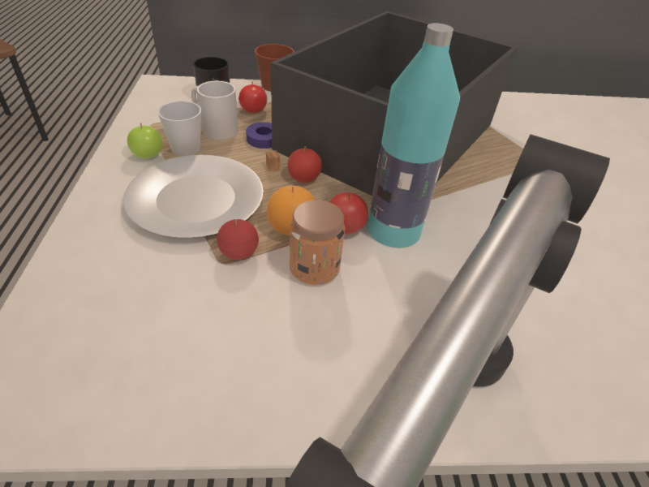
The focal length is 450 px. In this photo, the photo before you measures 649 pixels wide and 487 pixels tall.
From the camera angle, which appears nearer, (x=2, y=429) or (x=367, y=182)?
(x=2, y=429)

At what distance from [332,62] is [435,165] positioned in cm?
41.5

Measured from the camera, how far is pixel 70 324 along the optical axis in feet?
1.86

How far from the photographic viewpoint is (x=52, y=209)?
1.94 meters

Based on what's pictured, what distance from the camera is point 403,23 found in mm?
1000

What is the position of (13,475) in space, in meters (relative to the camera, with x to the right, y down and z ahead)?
(-0.306, 0.228, 0.447)

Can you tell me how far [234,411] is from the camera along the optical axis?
1.637 ft

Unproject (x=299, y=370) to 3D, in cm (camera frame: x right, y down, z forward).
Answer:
(-2.9, 15.1, 54.1)

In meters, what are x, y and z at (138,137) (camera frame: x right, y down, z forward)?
(-0.325, -0.185, 0.794)

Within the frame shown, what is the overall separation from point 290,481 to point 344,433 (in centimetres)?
24.1

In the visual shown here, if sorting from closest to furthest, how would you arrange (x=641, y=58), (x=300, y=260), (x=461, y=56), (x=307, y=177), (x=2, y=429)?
(x=2, y=429) → (x=300, y=260) → (x=307, y=177) → (x=461, y=56) → (x=641, y=58)

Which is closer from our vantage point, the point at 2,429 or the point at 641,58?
the point at 2,429

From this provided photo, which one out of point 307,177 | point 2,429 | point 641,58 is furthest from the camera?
point 641,58

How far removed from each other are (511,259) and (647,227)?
0.59m

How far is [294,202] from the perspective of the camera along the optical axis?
66.1 centimetres

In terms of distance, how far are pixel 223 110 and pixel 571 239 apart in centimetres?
66.3

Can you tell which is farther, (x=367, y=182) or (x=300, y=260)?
(x=367, y=182)

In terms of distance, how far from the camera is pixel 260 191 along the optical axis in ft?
2.50

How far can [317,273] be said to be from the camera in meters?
0.62

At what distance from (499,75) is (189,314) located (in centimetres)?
71.9

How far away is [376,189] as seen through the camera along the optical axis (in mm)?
667

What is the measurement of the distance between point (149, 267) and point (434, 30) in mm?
481

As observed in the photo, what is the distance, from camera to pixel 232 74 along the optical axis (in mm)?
1285
